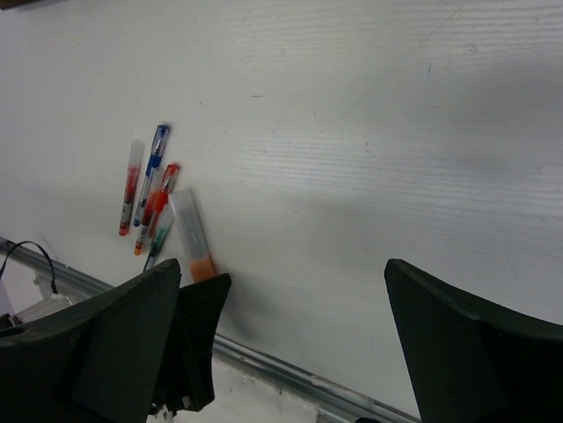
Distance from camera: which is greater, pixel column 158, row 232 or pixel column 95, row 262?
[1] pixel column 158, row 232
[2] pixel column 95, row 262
[2]
